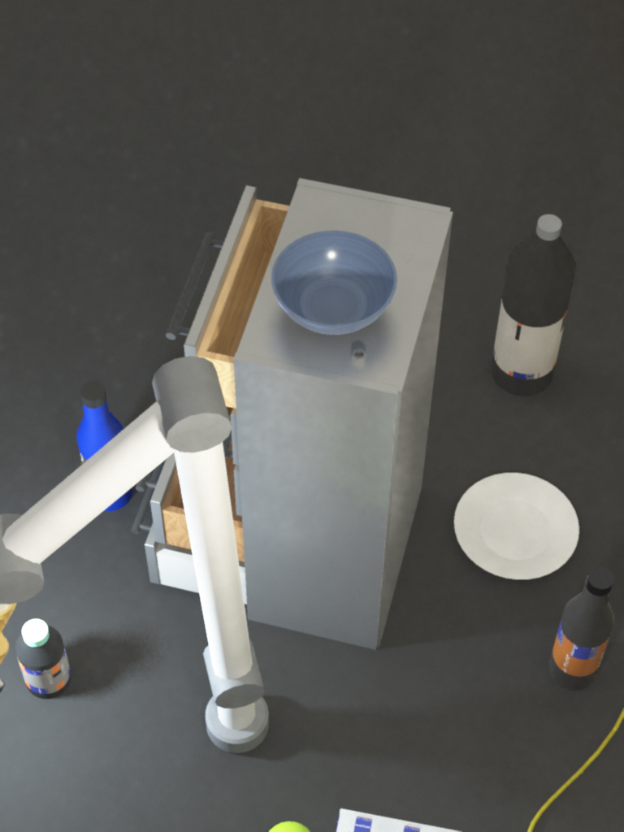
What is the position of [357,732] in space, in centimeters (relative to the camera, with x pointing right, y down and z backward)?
(5.6, 38.6, -198.1)

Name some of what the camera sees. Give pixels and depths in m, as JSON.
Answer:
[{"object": "bottle", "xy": [43, 660], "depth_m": 1.929}, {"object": "plate", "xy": [516, 526], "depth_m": 2.146}]

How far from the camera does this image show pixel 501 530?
214.2 centimetres

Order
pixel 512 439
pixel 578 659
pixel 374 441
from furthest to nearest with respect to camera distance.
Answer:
pixel 512 439
pixel 578 659
pixel 374 441

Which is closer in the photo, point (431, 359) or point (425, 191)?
point (431, 359)

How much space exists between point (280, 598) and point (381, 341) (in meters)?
0.48

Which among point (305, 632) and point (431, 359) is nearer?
point (431, 359)

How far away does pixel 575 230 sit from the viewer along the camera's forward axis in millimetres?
2451

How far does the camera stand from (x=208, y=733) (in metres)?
1.97

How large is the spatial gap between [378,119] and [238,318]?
0.90 meters

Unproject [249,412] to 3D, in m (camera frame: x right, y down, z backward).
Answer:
(-0.065, -0.004, -1.688)

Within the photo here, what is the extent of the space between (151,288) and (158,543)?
49.8 cm

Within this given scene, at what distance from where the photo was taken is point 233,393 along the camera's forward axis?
66.82 inches

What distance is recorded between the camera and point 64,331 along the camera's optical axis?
7.655ft

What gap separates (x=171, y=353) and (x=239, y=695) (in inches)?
24.74

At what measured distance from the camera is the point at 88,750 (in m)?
1.97

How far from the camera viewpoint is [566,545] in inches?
83.41

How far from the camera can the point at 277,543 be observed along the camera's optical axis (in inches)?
74.57
